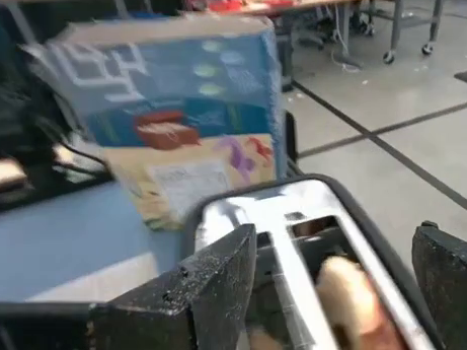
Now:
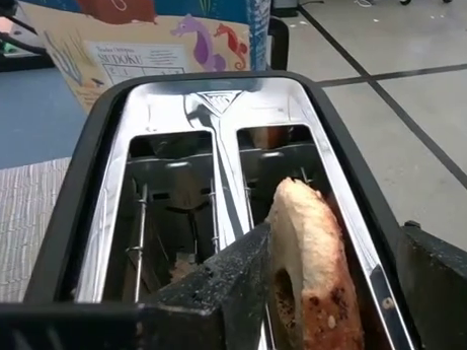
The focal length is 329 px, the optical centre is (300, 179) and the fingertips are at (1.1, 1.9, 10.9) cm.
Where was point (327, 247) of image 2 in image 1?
[368, 300]
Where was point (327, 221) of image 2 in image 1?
[365, 283]
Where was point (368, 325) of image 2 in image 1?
[405, 345]
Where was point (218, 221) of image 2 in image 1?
[283, 296]
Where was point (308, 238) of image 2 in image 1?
[353, 297]
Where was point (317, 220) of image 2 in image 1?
[358, 283]
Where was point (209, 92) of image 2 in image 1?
[259, 201]
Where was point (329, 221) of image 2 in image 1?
[367, 283]
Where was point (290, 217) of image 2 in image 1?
[336, 285]
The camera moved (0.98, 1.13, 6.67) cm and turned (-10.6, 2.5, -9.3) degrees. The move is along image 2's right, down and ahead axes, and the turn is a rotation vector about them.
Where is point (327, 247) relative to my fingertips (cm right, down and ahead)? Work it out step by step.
In image 1: (368, 300)
Lens distortion: small
Without the rotation = (368, 300) rotated by (10.6, -2.5, 9.3) degrees = (336, 242)
Parallax in x = 336 - 327 = 9 px, too small to triangulate
Estimated depth ≈ 9.9 cm
Right of the camera = (x - centre x) · depth / focal length = (327 - 300) · 9.9 / 329 = 0.8 cm
Down from the camera = (y - centre y) · depth / focal length = (247 - 179) · 9.9 / 329 = 2.0 cm
From the fingertips = (right, down, depth) - fingertips = (0.8, 2.0, 9.9) - (1.1, 1.9, 10.9) = (-0.3, 0.1, -1.0) cm
Between the fingers? yes
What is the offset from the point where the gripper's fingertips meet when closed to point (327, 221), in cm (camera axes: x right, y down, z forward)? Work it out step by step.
In image 1: (365, 283)
Lens distortion: small
Without the rotation = (365, 283) rotated by (10.6, -2.5, 9.3) degrees = (336, 226)
Parallax in x = 336 - 327 = 9 px, too small to triangulate
Estimated depth ≈ 10.6 cm
Right of the camera = (x - centre x) · depth / focal length = (327 - 300) · 10.6 / 329 = 0.9 cm
Down from the camera = (y - centre y) · depth / focal length = (221 - 179) · 10.6 / 329 = 1.4 cm
From the fingertips = (right, down, depth) - fingertips = (0.9, 1.4, 10.6) - (1.1, 1.9, 10.9) = (-0.2, -0.5, -0.3) cm
Between the fingers? yes
